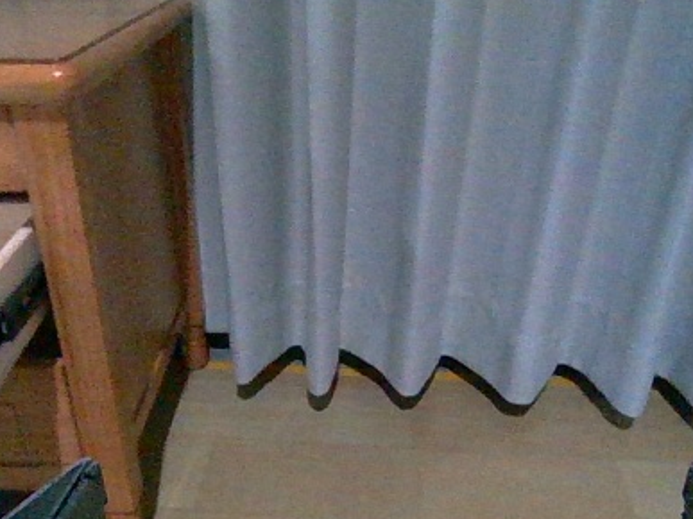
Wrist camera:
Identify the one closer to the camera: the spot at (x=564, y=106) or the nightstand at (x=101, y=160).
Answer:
The nightstand at (x=101, y=160), by the look of it.
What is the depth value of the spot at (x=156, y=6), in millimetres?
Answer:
Its depth is about 696 mm.
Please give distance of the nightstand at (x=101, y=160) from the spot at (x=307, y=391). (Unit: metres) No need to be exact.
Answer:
About 0.54 m, straight-line.
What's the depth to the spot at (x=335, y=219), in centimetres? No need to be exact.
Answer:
The depth is 85 cm.
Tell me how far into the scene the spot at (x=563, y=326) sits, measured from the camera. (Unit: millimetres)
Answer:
It's about 908 mm away.
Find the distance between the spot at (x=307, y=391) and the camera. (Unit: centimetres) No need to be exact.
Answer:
It's about 101 cm away.
